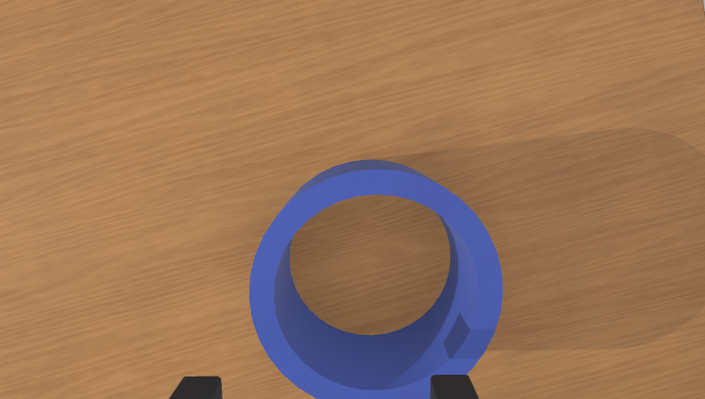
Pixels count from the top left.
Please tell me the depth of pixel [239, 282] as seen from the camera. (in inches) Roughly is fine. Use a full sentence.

Pixel [239, 282] appears at a camera distance of 9 in.

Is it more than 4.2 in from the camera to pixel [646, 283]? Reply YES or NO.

YES

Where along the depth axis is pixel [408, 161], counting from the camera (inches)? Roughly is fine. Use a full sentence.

The depth of pixel [408, 161] is 8 in.

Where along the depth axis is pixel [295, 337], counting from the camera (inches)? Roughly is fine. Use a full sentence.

Pixel [295, 337] is at a depth of 7 in.

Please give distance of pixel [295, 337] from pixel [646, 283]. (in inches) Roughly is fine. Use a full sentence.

Going straight from pixel [295, 337] to pixel [646, 283] covers 7 in.

